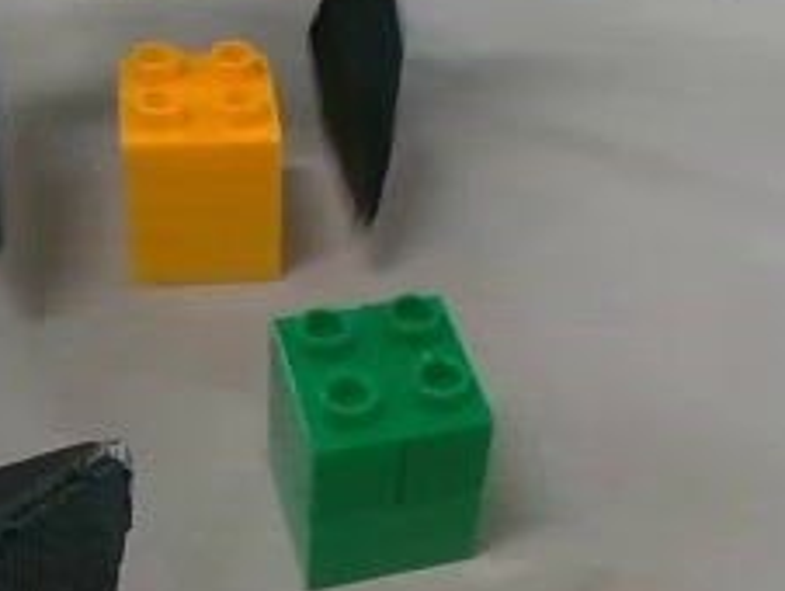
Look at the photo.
Prompt: If I tell someone standing where the camera is to look left of the green cube seen at column 376, row 408 to find the yellow-orange cube seen at column 199, row 112, is that correct advice?
Response: Yes.

Prompt: To tow the yellow-orange cube seen at column 199, row 112 further from the centre of the photo, which side of it should the rope be tied to, right or left?
Response: Left.

Prompt: In image coordinates where y increases downward, which object has the bigger y value: the yellow-orange cube seen at column 199, row 112 or the green cube seen at column 376, row 408?
Response: The green cube.

